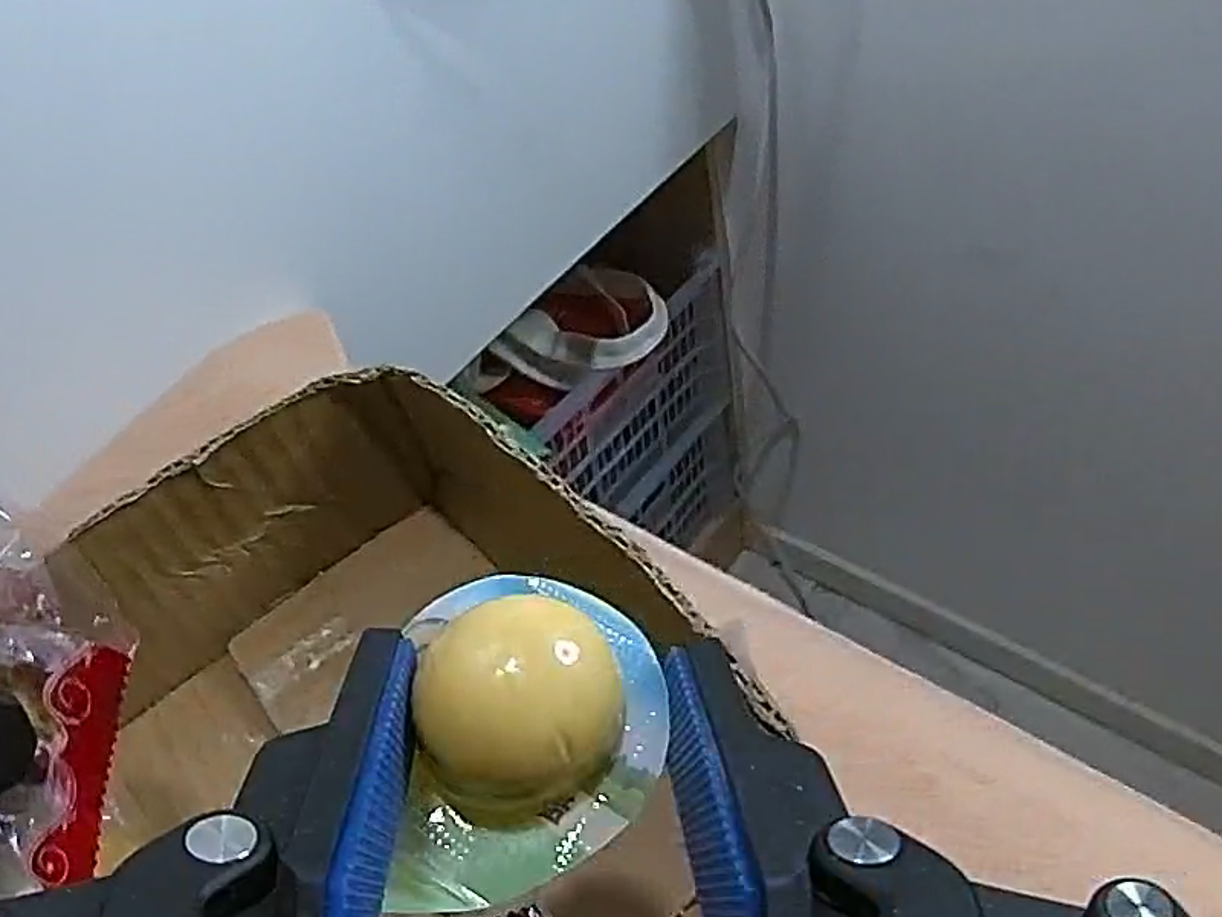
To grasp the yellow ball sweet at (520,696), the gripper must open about 1.0 in.
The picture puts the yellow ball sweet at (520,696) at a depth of 4.2 in.
